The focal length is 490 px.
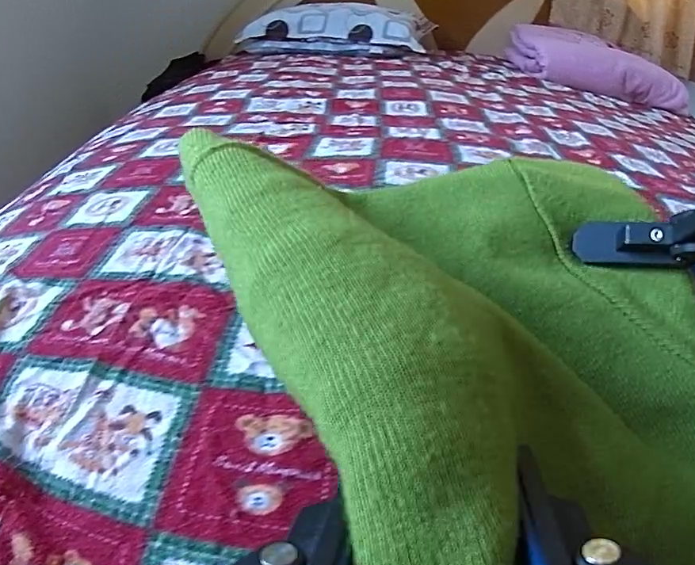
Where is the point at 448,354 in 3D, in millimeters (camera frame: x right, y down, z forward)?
(23, 16, 107)

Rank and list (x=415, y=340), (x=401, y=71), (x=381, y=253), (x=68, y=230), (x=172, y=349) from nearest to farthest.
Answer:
(x=415, y=340)
(x=381, y=253)
(x=172, y=349)
(x=68, y=230)
(x=401, y=71)

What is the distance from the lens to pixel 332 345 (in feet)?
0.364

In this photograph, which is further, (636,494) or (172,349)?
(172,349)

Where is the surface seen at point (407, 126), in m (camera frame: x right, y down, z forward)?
(0.092, -0.259, 0.771)

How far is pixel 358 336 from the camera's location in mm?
111

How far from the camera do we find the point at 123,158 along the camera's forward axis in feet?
2.057

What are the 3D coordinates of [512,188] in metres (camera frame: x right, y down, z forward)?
(0.077, -0.046, 0.220)

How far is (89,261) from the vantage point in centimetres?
39.9

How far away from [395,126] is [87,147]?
1.731 feet

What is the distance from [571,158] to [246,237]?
65.5 cm

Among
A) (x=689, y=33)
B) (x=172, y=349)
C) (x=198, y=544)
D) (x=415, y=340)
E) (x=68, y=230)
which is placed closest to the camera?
(x=415, y=340)

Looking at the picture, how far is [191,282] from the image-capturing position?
36.8 cm

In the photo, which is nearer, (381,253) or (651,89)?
(381,253)

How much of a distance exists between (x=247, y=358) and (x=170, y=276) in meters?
0.125

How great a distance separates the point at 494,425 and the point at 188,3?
6.894 ft

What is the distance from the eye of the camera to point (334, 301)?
0.121m

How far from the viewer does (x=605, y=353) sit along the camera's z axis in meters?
0.158

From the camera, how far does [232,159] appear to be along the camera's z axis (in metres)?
0.200

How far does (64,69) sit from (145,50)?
410 mm

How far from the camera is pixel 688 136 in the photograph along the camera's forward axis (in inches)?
39.17

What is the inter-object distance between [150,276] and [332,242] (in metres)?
0.284

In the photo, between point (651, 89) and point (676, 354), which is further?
point (651, 89)
